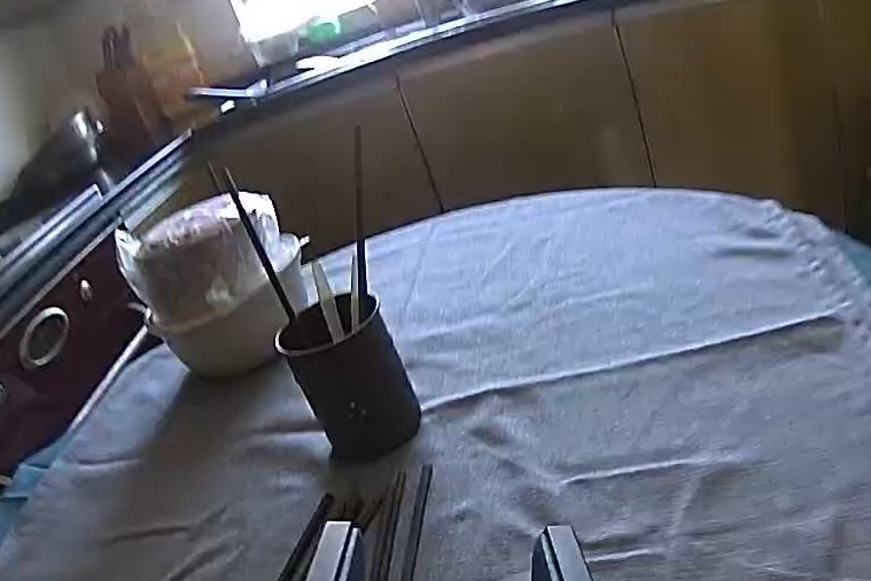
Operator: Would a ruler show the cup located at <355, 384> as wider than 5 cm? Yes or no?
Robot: yes
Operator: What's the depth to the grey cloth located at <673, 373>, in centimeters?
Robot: The depth of the grey cloth located at <673, 373> is 48.6 cm.
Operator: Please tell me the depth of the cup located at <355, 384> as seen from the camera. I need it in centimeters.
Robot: The distance from the camera to the cup located at <355, 384> is 48.7 cm.
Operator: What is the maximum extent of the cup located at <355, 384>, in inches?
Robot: The estimate for the length of the cup located at <355, 384> is 4.9 in.
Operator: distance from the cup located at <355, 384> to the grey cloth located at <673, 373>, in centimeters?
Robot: The distance from the cup located at <355, 384> to the grey cloth located at <673, 373> is 22.6 cm.
